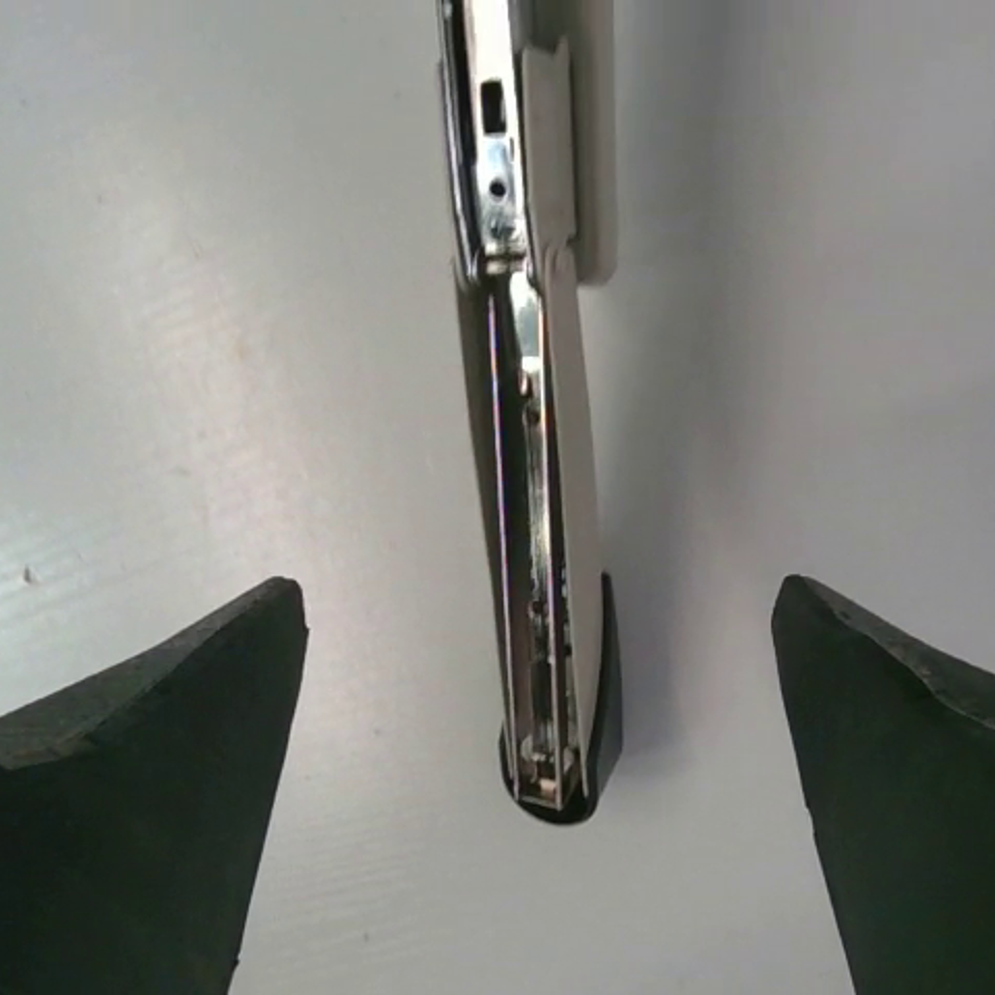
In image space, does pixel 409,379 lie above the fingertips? yes
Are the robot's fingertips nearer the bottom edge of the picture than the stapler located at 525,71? yes
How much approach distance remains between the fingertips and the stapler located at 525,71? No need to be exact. 8 centimeters
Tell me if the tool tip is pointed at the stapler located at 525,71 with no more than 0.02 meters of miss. no
